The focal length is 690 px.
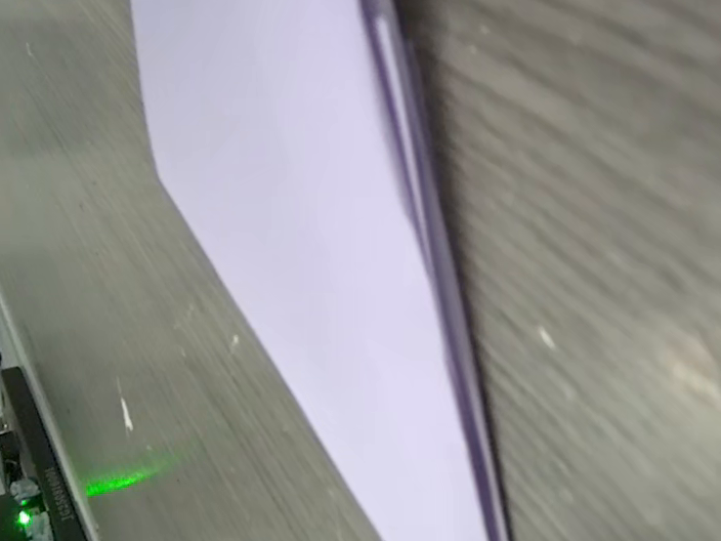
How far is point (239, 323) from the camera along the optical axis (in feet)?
0.502

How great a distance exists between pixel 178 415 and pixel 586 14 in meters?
0.163

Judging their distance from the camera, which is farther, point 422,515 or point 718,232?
point 422,515

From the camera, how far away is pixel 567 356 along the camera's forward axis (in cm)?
7.4

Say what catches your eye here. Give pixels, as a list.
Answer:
- paper [297,141]

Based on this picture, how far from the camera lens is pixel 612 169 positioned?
6.5 cm

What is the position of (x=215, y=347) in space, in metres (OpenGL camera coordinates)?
(-0.031, -0.017, -0.168)

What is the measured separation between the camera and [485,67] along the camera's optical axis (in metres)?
0.078

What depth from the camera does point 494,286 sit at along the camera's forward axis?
0.272 ft

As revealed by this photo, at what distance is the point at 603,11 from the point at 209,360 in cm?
13.1

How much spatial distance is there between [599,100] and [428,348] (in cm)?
3.9

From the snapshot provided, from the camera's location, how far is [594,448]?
0.073m

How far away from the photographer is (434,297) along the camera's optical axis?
88 mm

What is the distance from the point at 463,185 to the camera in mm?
85

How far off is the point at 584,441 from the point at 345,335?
0.146ft

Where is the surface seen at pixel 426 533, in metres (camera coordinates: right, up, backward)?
(0.010, -0.036, -0.100)

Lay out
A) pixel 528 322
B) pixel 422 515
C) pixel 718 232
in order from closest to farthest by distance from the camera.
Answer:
pixel 718 232 → pixel 528 322 → pixel 422 515
